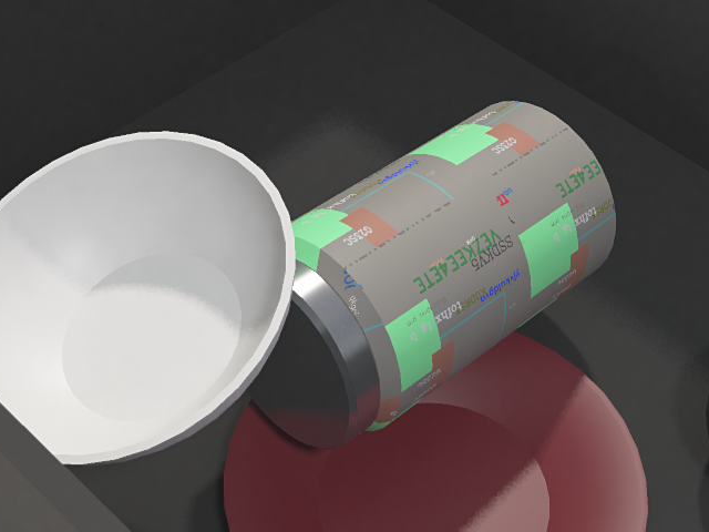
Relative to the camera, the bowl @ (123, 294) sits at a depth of 46.2 centimetres.
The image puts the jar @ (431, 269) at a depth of 45.5 centimetres.
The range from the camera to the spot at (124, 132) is 63.9 centimetres.
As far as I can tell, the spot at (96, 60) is 60.3 centimetres from the camera.
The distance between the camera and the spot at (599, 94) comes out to 65.6 centimetres.
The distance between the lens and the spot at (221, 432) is 52.2 centimetres.
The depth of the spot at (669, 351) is 55.4 centimetres.
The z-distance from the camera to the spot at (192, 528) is 49.3 centimetres.
